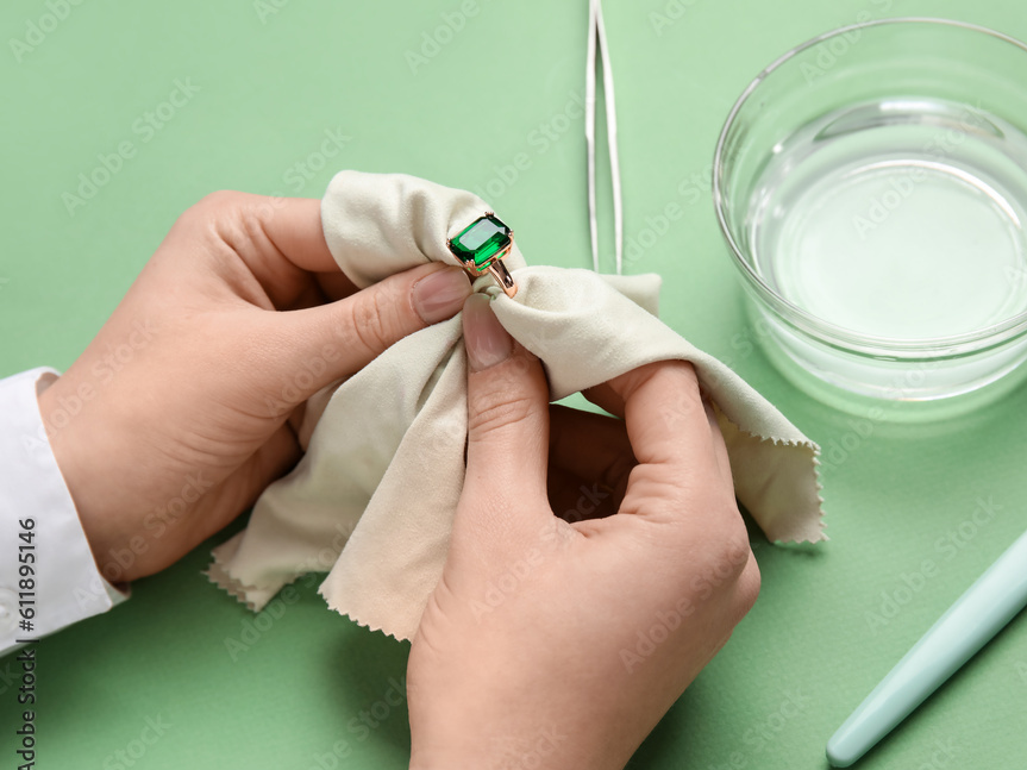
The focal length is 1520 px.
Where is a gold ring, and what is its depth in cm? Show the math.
Location: (486, 250)
Edges: (469, 225), (513, 295)
Size in pixels = sqrt((513 - 469)^2 + (295 - 225)^2) = 83 px
Actual size: about 2.2 cm
Depth = focal length * actual size / size in pixels = 1520 * 2.2 / 83 = 40.3 cm
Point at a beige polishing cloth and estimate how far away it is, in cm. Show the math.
Location: (421, 414)
Edges: (217, 548), (712, 357)
Size in pixels = sqrt((712 - 217)^2 + (548 - 357)^2) = 531 px
Actual size: about 15.2 cm
Depth = focal length * actual size / size in pixels = 1520 * 15.2 / 531 = 43.5 cm
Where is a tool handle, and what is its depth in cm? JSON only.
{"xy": [979, 613], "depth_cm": 46.3}
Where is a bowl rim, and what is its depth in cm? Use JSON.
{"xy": [937, 342], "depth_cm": 46.0}
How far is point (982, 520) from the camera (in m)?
0.485
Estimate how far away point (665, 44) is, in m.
0.550
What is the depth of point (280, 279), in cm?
46.9
